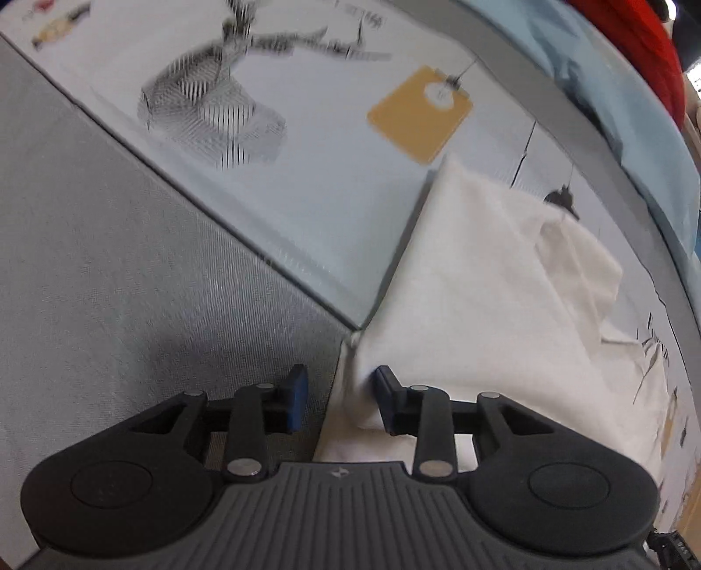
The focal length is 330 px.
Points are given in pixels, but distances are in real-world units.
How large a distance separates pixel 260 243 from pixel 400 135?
5.25 inches

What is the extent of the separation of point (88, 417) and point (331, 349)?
0.15m

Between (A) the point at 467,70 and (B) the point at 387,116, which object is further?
(A) the point at 467,70

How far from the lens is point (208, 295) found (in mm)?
165

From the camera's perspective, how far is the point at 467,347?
172 millimetres

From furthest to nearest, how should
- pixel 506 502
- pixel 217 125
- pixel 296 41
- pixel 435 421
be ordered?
1. pixel 296 41
2. pixel 217 125
3. pixel 435 421
4. pixel 506 502

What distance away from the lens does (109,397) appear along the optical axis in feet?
0.45

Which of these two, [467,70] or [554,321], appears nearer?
[554,321]

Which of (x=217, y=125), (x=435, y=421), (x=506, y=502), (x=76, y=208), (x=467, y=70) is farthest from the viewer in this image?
(x=467, y=70)

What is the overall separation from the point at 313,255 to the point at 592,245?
0.737 ft

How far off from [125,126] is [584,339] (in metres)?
0.38

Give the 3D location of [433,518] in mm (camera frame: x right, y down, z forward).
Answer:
(16, 39, 46)

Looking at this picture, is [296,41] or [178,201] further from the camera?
[296,41]

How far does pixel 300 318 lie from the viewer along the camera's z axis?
177mm

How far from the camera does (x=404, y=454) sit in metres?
0.17

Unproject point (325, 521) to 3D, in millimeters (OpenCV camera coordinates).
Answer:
(-3, 39, 46)

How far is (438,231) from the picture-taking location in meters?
0.18

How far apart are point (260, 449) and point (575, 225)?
0.27 m

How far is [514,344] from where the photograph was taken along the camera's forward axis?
0.18 meters

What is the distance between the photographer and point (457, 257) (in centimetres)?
18.1

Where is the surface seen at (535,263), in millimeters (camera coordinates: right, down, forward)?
(131, -21, 194)

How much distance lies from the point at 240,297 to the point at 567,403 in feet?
0.74

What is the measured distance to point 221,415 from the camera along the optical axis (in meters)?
0.09
